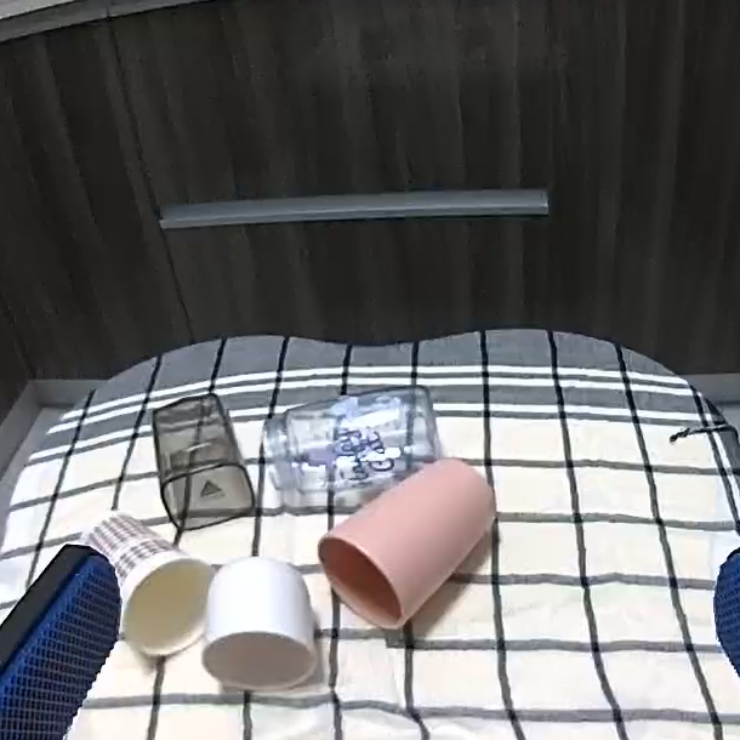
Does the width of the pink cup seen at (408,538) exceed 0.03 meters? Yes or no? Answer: yes
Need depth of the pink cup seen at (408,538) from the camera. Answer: I'd say 0.439 meters.
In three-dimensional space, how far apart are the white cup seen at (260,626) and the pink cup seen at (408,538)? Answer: 0.104 meters or so.
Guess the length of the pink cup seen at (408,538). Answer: About 0.123 meters.
